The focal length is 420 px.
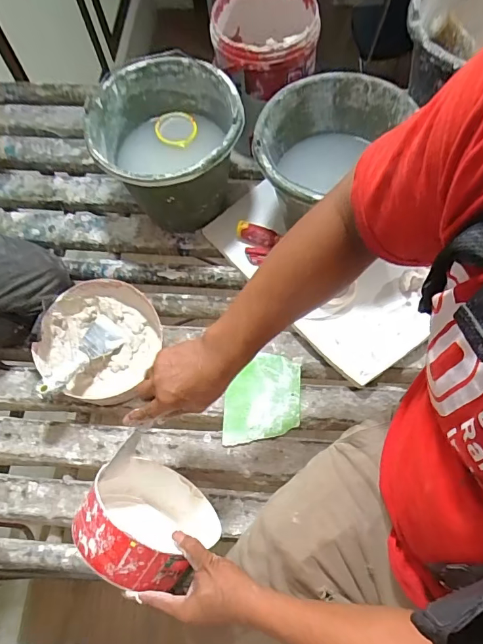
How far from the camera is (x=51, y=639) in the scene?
68.11 inches

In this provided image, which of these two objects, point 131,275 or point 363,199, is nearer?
point 363,199

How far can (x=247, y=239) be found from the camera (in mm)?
804

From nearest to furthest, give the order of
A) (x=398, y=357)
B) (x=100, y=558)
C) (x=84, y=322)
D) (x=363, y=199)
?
(x=363, y=199), (x=100, y=558), (x=398, y=357), (x=84, y=322)

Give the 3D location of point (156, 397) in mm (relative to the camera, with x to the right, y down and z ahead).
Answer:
(-100, 97, 499)

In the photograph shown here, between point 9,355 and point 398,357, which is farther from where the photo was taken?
point 9,355

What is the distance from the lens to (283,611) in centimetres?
37.2

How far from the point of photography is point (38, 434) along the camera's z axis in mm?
689

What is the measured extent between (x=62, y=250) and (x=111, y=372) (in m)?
0.294

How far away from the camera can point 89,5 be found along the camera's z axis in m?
1.979

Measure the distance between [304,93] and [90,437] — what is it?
24.78 inches

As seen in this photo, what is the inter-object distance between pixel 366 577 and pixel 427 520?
0.146m

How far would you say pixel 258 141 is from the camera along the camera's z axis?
0.676 m

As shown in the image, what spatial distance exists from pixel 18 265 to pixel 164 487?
1.327 ft

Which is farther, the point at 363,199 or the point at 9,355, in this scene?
the point at 9,355

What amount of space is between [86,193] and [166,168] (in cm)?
18.1

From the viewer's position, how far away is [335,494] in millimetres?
463

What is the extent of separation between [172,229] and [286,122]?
0.846ft

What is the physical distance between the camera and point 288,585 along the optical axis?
1.428 feet

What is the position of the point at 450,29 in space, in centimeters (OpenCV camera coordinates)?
(28.7, -37.3, 67.9)

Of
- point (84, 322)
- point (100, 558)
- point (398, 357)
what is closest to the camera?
point (100, 558)

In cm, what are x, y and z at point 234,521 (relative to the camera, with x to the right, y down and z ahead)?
(-1.1, 31.0, 59.1)

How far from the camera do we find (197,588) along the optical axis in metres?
0.422
